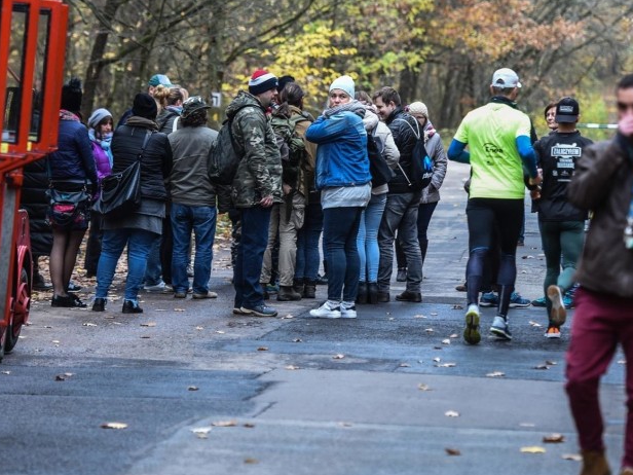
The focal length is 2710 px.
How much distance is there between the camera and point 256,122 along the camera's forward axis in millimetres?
23588

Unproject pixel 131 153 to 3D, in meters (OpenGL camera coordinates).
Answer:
(-1.72, 0.78, -25.16)

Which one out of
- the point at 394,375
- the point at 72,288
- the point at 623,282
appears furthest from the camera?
the point at 72,288

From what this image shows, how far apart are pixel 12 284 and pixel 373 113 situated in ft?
24.0

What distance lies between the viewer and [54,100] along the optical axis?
56.9 feet

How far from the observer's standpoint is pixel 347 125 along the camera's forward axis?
23.2 meters

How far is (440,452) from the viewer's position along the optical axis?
44.3ft

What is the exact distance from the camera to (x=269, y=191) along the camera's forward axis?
23.4 m

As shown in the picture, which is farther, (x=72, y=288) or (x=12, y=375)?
(x=72, y=288)

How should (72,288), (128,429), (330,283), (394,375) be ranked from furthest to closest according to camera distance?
1. (72,288)
2. (330,283)
3. (394,375)
4. (128,429)

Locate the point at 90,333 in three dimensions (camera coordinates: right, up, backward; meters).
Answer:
(-1.84, -0.78, -22.11)

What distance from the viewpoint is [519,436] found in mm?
14226

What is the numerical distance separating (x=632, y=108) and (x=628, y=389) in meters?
1.17

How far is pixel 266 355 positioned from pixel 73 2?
22.7m

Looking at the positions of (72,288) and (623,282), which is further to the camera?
(72,288)

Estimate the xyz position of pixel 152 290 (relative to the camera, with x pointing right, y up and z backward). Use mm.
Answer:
(-1710, -552, -28289)

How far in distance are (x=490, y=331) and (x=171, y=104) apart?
23.0 ft

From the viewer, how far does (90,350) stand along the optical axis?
67.0 feet

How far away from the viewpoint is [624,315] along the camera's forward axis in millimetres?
11386

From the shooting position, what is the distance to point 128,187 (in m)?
24.5

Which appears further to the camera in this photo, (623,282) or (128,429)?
(128,429)

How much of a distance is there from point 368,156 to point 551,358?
5268mm

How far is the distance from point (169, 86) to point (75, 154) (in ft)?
9.92
